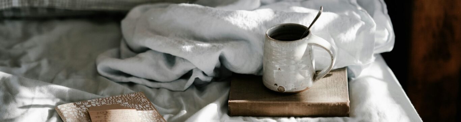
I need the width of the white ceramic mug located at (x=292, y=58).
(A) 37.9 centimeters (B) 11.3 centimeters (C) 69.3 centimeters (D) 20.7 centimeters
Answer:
B
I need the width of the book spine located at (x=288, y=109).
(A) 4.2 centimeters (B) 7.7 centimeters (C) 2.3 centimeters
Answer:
C
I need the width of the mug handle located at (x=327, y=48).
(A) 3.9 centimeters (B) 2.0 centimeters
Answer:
A
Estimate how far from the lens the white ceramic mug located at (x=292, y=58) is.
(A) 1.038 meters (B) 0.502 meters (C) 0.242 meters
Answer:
A
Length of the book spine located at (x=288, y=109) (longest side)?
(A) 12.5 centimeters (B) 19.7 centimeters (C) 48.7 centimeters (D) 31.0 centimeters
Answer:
B
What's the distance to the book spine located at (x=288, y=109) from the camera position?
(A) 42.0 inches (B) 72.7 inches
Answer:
A
